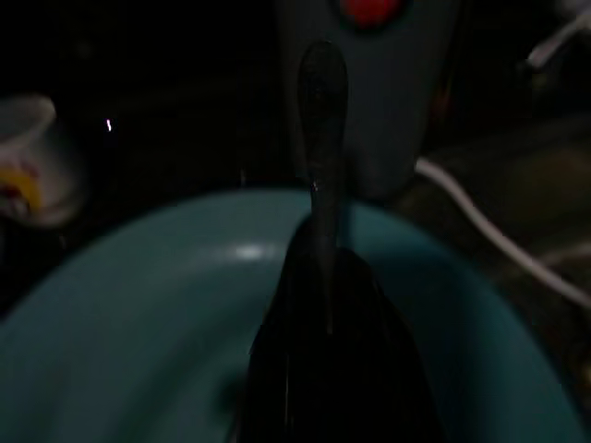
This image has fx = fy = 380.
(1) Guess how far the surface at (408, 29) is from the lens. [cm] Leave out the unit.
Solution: 20.9
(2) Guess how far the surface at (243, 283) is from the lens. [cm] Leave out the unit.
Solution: 17.5
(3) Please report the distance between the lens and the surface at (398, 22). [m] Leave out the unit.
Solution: 0.204
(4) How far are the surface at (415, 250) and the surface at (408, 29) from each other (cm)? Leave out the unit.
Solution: 12.9
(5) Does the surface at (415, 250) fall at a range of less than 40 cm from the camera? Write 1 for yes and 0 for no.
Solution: 1
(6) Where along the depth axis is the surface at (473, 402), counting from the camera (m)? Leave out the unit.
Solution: 0.126
